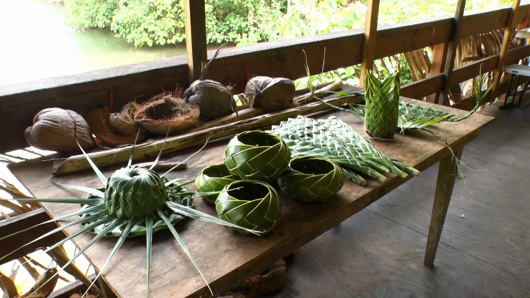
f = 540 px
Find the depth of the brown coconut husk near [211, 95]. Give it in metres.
Judging by eye, the brown coconut husk near [211, 95] is 2.37 metres from the camera.

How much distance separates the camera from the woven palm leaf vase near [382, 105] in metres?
From the viewpoint of this photo, the woven palm leaf vase near [382, 105] is 2.29 metres away.

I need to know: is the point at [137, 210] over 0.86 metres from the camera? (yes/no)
Yes

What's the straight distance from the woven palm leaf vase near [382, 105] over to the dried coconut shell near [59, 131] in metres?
The distance of the woven palm leaf vase near [382, 105] from the dried coconut shell near [59, 131] is about 1.30 metres.

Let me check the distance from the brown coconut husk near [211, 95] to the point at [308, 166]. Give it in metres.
Measured in 3D, the distance from the brown coconut husk near [211, 95] to the point at [308, 166] is 0.65 metres.

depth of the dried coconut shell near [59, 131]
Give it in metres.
The camera is separated from the dried coconut shell near [59, 131] by 2.03 metres.

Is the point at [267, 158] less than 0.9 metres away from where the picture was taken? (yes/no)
No

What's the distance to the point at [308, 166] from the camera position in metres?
The point at [308, 166] is at a depth of 1.95 metres.

